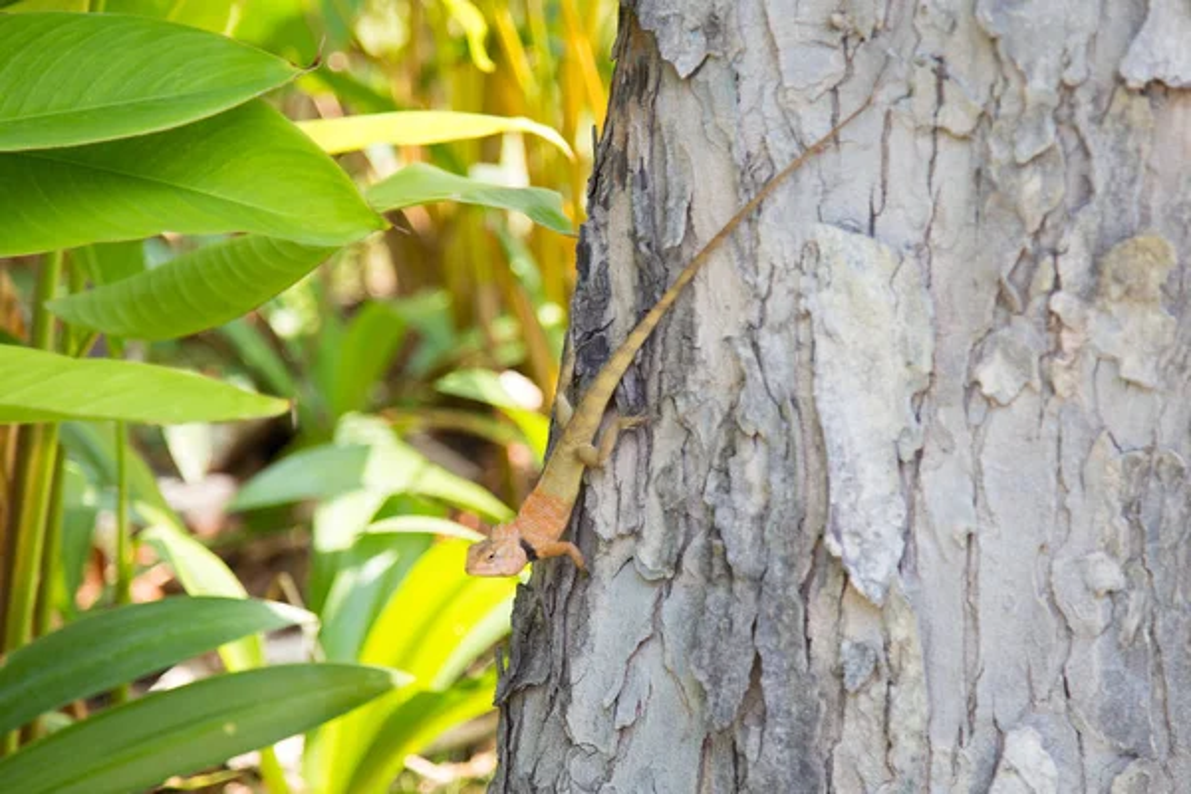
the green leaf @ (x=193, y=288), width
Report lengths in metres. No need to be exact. 0.04 metres.
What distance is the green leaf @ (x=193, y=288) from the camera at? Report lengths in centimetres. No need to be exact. 105 centimetres.
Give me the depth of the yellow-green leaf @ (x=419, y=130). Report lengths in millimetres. 1124 millimetres.
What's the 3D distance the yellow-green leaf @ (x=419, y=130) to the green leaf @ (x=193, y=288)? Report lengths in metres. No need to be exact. 0.18 metres.
